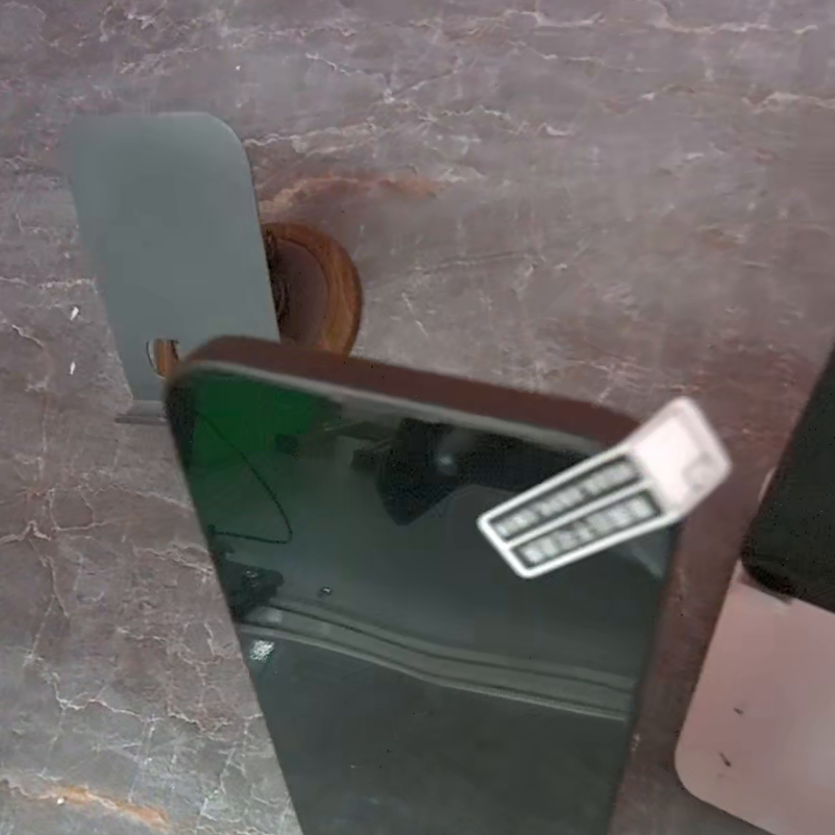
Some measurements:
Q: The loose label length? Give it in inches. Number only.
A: 1.2
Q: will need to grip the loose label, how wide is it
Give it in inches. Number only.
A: 0.4
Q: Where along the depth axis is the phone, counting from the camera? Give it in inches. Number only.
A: 4.3
